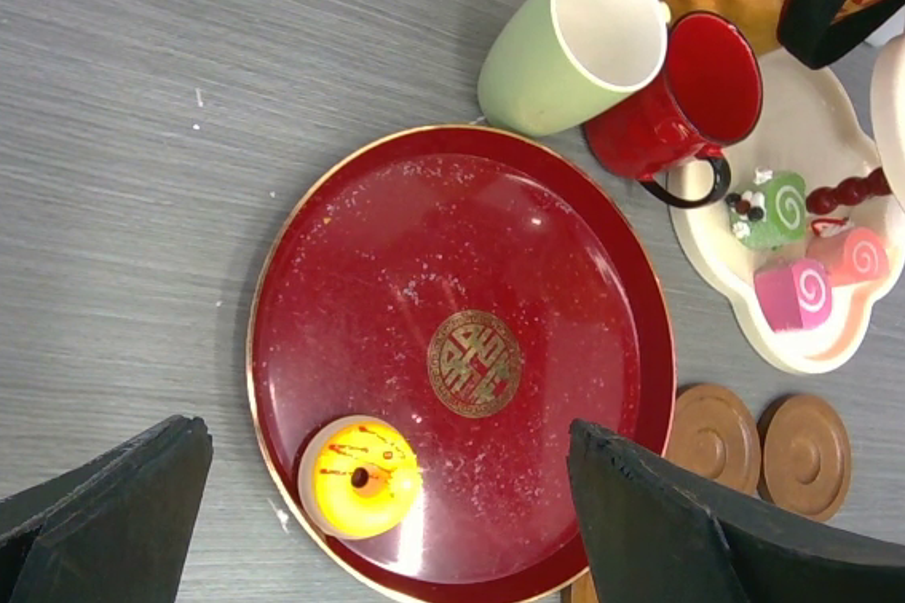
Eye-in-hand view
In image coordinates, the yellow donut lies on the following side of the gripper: left.
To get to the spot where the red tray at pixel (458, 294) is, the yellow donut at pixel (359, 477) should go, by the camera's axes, 6 cm to the right, 11 cm up and 4 cm forward.
